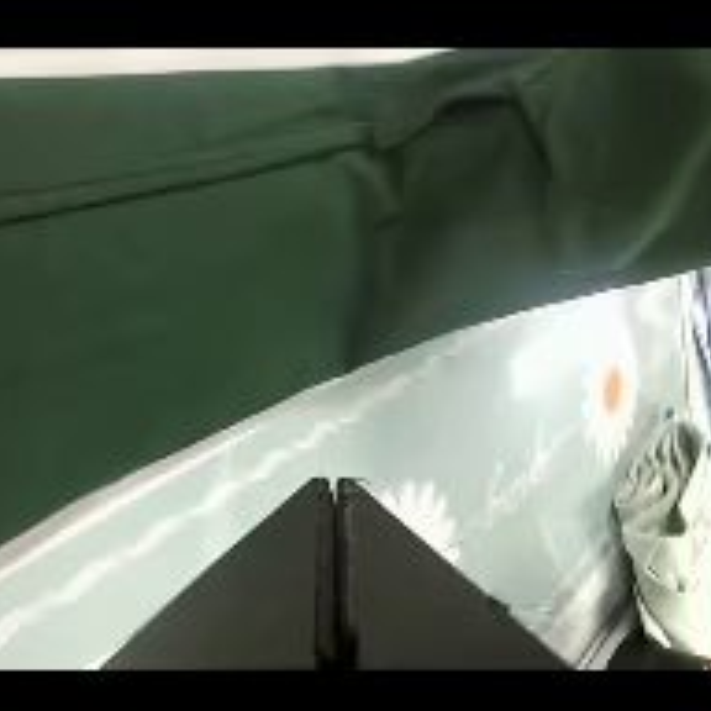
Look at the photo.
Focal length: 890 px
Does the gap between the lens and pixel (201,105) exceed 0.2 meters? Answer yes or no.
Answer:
yes
